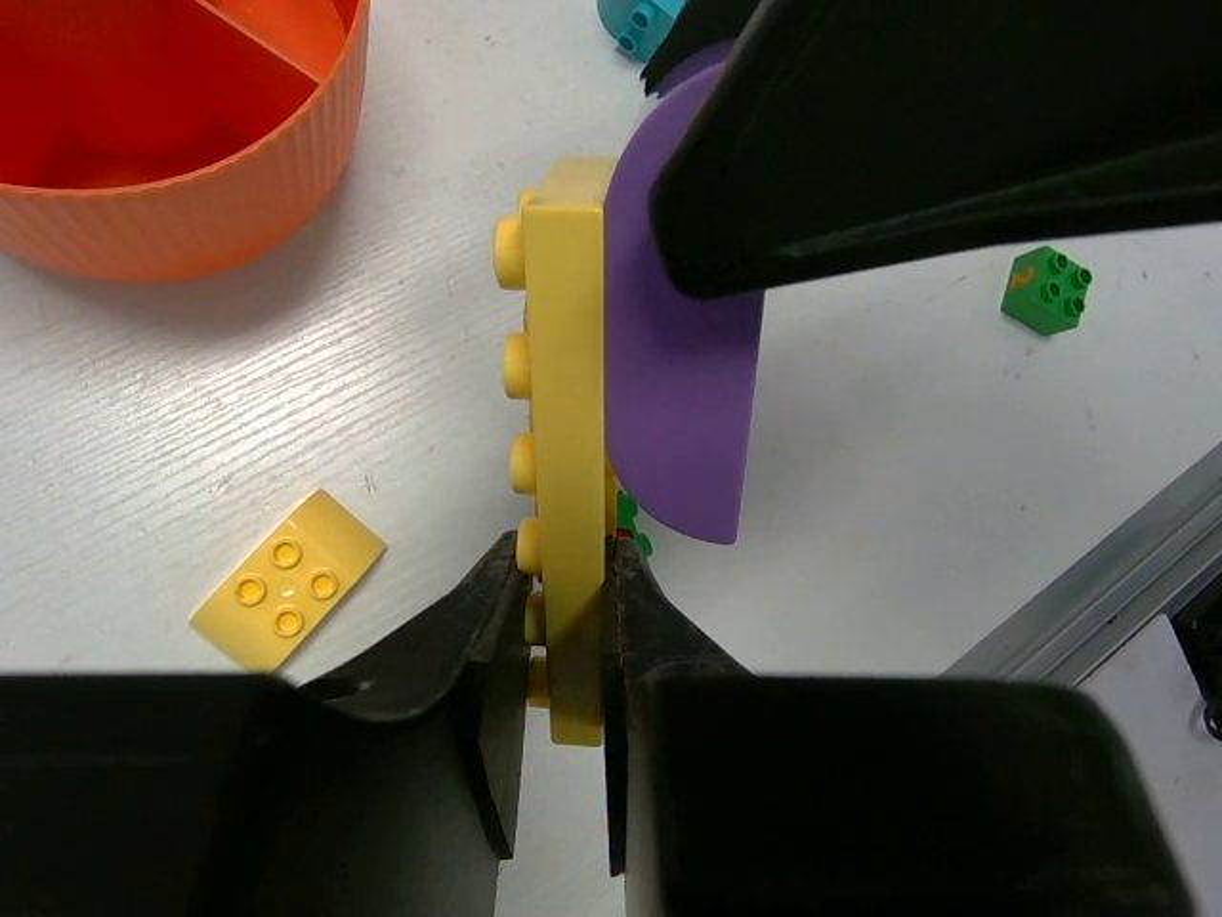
Input: From the camera's viewpoint, should the purple brick at column 692, row 411 be moved left or right to close the sideways gap to the green brick at column 1047, row 291? Return JSON.
Output: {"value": "right"}
Input: If the image is split into two equal columns numbered 0 and 1 from the left, which holds the loose yellow plate at column 287, row 574, column 1 or column 0? Return JSON.
Output: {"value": "column 0"}
Input: If I poke the orange tub at column 191, row 191 on its right side, will it slide toward the centre of the photo? Return JSON.
Output: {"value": "no"}
Input: Would the long yellow brick at column 566, row 383 need a longer hook than the green brick at column 1047, row 291 to pull it in to the camera? Return JSON.
Output: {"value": "no"}
